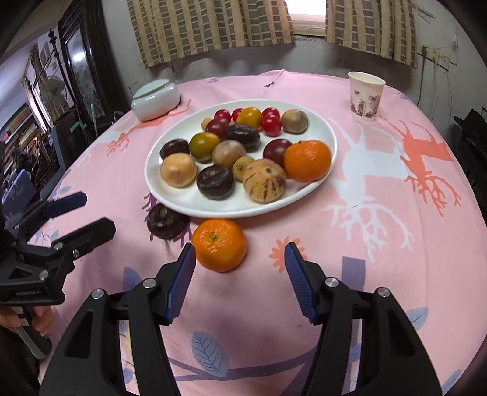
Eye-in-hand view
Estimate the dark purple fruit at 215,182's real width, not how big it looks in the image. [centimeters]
4.0 cm

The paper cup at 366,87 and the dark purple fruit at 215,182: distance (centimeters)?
28.9 cm

